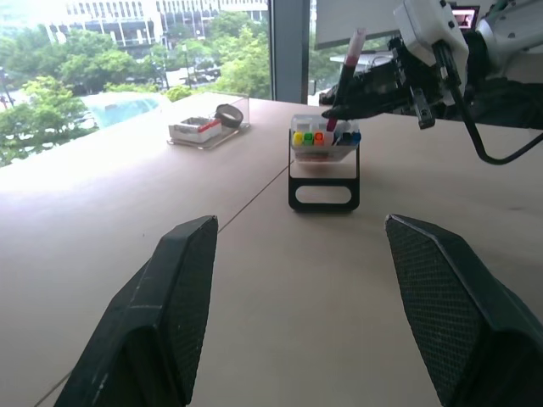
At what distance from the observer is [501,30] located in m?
0.279

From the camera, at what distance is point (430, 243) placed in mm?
77

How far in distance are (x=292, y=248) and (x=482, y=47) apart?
0.811 feet

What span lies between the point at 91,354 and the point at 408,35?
10.93 inches

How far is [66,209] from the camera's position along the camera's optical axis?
0.398 meters

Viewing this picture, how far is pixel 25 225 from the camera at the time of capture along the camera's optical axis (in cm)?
37.1

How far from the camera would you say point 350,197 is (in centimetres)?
35.9

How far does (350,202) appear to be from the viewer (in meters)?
0.358

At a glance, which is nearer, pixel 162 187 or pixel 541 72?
pixel 541 72

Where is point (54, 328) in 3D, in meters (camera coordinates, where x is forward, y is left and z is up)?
(0.250, 0.165, -0.093)

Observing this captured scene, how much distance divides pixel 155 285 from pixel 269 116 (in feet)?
2.080

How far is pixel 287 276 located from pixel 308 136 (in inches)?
5.59

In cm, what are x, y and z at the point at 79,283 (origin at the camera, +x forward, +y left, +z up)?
(29.1, 16.9, -6.8)

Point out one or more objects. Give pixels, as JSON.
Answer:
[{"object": "pen holder", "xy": [323, 174]}]

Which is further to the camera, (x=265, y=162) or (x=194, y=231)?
(x=265, y=162)

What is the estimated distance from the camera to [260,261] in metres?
0.307

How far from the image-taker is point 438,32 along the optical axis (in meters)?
0.232

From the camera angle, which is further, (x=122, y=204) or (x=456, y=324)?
(x=122, y=204)
